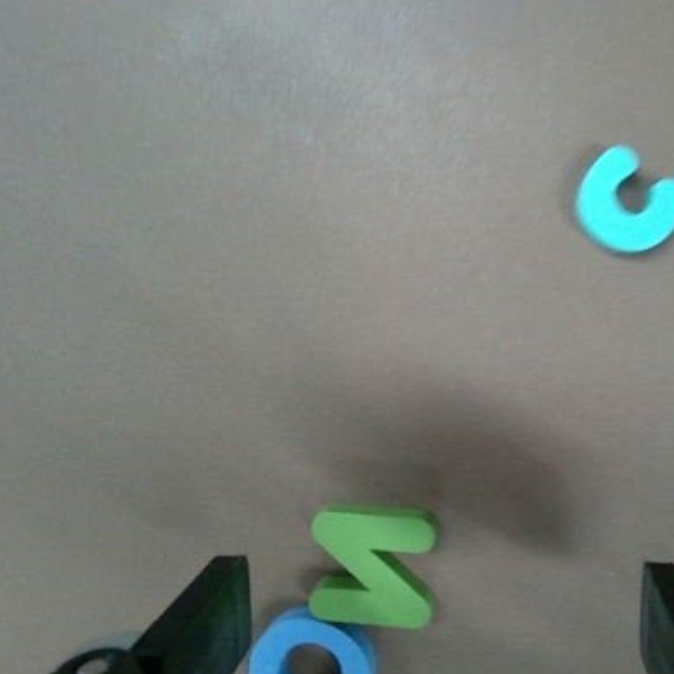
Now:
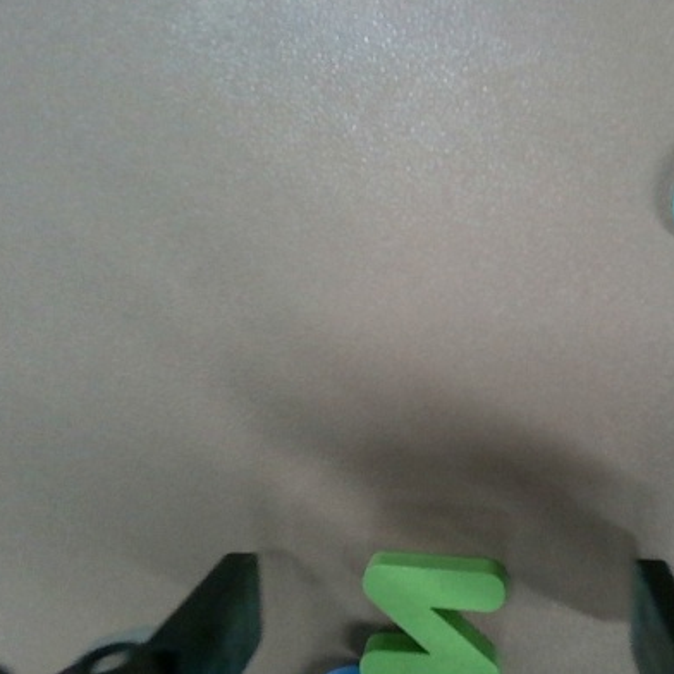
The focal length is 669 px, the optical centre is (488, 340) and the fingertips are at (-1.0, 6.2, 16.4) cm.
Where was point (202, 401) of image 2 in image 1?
[178, 373]
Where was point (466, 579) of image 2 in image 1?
[401, 524]
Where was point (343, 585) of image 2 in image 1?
[297, 532]
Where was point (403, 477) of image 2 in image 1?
[351, 438]
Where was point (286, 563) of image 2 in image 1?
[250, 514]
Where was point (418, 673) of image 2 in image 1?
[359, 608]
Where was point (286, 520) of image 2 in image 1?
[253, 479]
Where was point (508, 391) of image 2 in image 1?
[440, 364]
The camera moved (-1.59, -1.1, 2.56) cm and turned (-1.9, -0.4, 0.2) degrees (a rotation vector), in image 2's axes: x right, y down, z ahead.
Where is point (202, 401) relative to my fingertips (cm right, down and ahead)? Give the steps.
In image 1: (178, 373)
Lens distortion: small
Corrected for the turn = (178, 373) rotated by (1.9, 0.4, -0.2) degrees = (184, 352)
Disparity in y = 352 - 401 = -49 px
Pixels from centre = 352 - 340 = 12 px
Depth = (focal length * move down - pixels from centre * move ahead) / disparity = (669 * (-1.1) - 12 * 2.56) / (-49) = (-735.9 - 30.72) / (-49) = -766.62 / (-49) = 15.6 cm
Right of the camera = (x - centre x) * depth / focal length = (202 - 488) * 15.6 / 669 = -6.7 cm
Down from the camera = (y - centre y) * depth / focal length = (401 - 340) * 15.6 / 669 = 1.4 cm
From the fingertips = (right, down, depth) - fingertips = (-6.7, 1.4, 15.6) - (-1.0, 6.2, 16.4) = (-5.7, -4.8, -0.8) cm
Between the fingers? no
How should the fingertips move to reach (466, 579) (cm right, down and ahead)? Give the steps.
In image 1: (401, 524)
Lens distortion: small
Corrected for the turn = (401, 524) rotated by (1.9, 0.4, -0.2) degrees = (407, 500)
Disparity in y = 500 - 579 = -79 px
Pixels from centre = 500 - 340 = 160 px
Depth = (focal length * move down - pixels from centre * move ahead) / disparity = (669 * (-1.1) - 160 * 2.56) / (-79) = (-735.9 - 409.6) / (-79) = -1145.5 / (-79) = 14.5 cm
Right of the camera = (x - centre x) * depth / focal length = (466 - 488) * 14.5 / 669 = -0.5 cm
Down from the camera = (y - centre y) * depth / focal length = (579 - 340) * 14.5 / 669 = 5.2 cm
From the fingertips = (right, down, depth) - fingertips = (-0.5, 5.2, 14.5) - (-1.0, 6.2, 16.4) = (0.5, -1.0, -1.9) cm
Between the fingers? maybe
